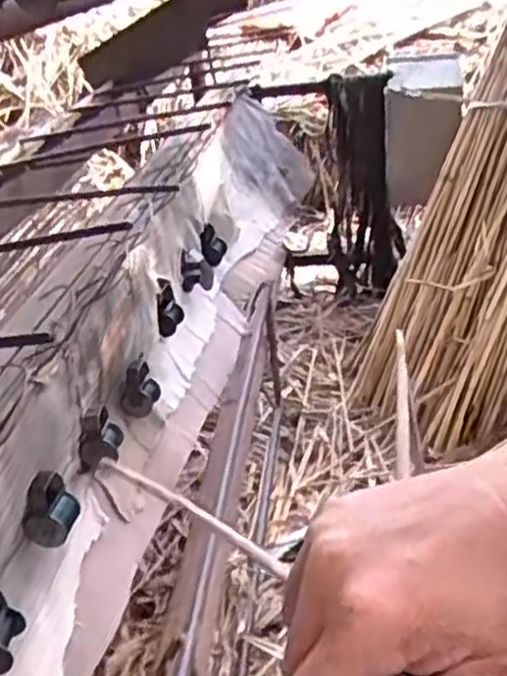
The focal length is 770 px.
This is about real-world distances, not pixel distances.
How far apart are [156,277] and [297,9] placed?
1908 millimetres

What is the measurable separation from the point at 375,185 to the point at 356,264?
11.57 inches

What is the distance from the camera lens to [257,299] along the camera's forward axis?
1.643 m

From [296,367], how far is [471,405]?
526 millimetres

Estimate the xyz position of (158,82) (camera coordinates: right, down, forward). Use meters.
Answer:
(-0.182, -0.489, 1.459)

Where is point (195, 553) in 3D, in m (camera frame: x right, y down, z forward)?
(-0.118, 0.437, 1.560)

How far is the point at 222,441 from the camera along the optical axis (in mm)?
1562

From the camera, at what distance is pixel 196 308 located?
1.337 meters

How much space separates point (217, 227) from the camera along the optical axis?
4.904ft

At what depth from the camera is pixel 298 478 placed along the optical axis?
168.3 cm

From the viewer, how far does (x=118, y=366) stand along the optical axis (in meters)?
1.038

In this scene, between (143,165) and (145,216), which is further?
(143,165)

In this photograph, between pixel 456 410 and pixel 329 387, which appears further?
pixel 329 387

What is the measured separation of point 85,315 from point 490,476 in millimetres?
707

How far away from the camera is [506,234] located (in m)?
1.738

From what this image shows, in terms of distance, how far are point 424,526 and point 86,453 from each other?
73.3 cm

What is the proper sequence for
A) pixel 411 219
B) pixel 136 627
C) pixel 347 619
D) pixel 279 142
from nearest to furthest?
pixel 347 619 → pixel 136 627 → pixel 279 142 → pixel 411 219

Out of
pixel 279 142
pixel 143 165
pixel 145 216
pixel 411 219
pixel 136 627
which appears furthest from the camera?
pixel 411 219

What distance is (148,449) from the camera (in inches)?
43.36

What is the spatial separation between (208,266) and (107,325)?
16.95 inches

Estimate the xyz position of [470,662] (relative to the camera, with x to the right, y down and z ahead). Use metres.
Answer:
(0.064, 0.096, 0.229)

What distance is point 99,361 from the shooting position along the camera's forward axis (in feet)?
3.148
